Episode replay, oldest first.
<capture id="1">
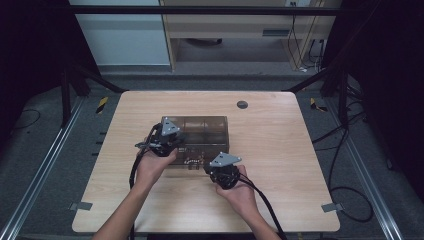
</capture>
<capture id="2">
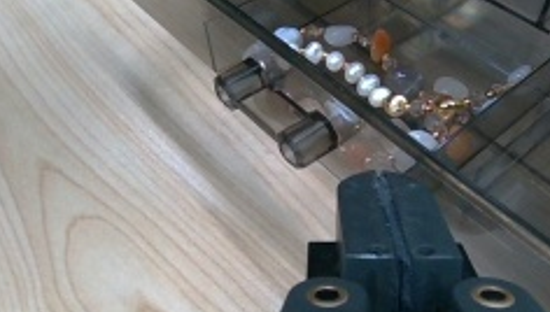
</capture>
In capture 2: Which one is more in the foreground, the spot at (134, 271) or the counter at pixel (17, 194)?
The spot at (134, 271)
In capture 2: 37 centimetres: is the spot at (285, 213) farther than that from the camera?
No
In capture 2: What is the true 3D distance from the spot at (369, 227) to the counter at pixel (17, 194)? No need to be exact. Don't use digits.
Fifteen centimetres
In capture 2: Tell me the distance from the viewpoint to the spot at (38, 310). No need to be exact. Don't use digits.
Sixteen centimetres
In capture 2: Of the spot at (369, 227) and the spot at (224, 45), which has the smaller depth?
The spot at (369, 227)
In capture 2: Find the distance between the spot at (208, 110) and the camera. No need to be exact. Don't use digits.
Twenty centimetres
